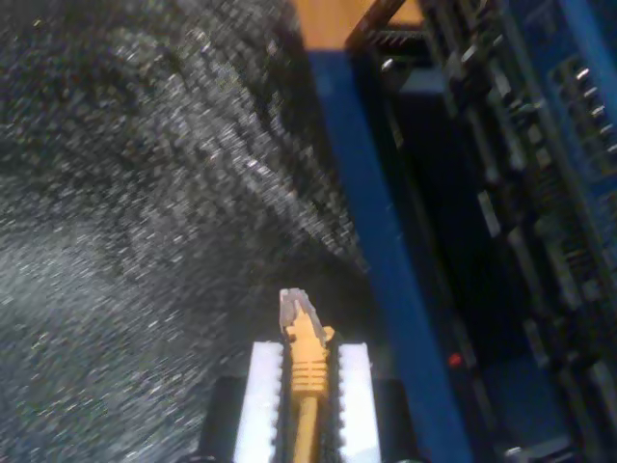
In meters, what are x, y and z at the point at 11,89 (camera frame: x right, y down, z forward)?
(-0.227, -0.104, 0.440)

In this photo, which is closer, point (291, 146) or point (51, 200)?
point (51, 200)

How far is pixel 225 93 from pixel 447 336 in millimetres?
309

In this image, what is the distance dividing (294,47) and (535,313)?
0.325 meters

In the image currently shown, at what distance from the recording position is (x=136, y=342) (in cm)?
43.2

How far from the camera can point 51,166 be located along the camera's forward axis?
0.439 m

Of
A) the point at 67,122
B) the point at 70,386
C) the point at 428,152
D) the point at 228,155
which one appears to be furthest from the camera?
the point at 428,152

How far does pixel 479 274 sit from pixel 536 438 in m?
0.172

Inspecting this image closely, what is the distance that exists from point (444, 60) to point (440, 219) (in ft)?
0.550

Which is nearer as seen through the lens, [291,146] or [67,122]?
[67,122]

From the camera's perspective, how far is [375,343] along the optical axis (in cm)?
51.8

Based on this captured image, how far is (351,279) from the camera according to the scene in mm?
526

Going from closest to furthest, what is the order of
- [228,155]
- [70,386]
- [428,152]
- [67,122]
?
[70,386] < [67,122] < [228,155] < [428,152]

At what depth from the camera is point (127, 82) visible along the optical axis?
1.572 ft

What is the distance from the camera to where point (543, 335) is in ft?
1.498

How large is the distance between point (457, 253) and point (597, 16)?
26.4 centimetres

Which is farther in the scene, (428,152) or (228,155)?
(428,152)

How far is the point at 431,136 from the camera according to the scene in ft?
2.084

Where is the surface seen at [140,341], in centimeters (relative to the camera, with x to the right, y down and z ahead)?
(-12.9, 8.2, 43.3)

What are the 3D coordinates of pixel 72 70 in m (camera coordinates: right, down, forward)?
(-0.190, -0.124, 0.463)

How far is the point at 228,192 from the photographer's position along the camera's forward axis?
0.495 metres

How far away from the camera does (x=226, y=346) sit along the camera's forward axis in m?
0.459

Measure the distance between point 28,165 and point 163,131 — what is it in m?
0.104
